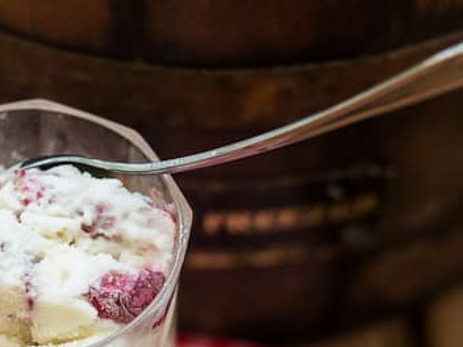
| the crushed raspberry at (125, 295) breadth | 0.011 metres |
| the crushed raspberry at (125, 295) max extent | 0.018 metres |
